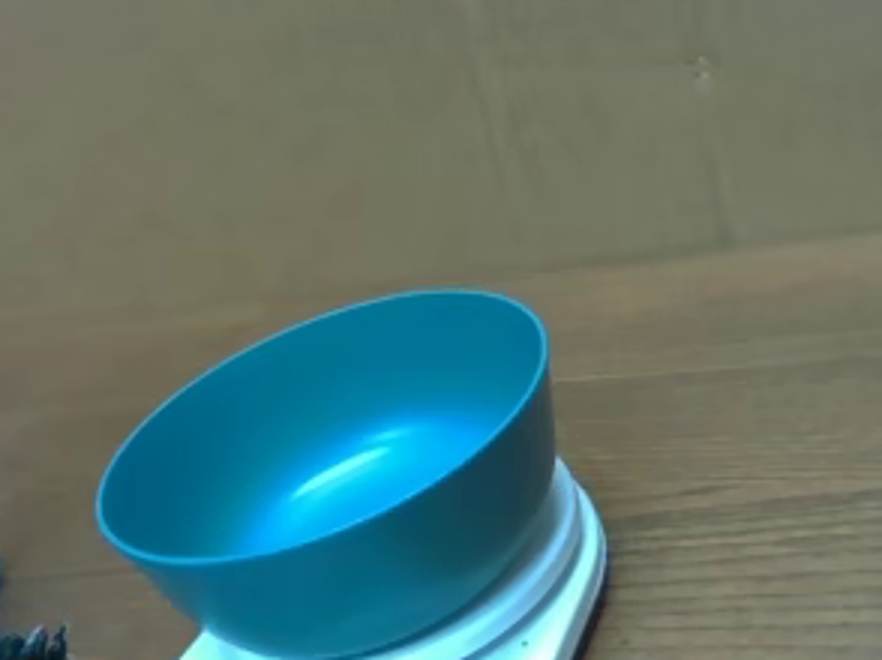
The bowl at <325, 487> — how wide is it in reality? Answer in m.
about 0.135 m

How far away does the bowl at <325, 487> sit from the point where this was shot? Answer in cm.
about 41.8 cm

